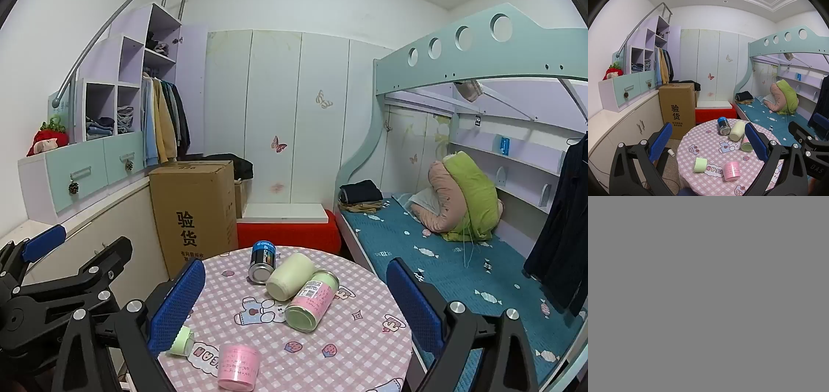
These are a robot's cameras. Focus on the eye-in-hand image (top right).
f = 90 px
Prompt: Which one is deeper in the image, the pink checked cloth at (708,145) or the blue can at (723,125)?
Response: The more distant is the blue can.

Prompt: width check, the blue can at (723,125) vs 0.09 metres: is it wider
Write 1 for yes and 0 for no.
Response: 0

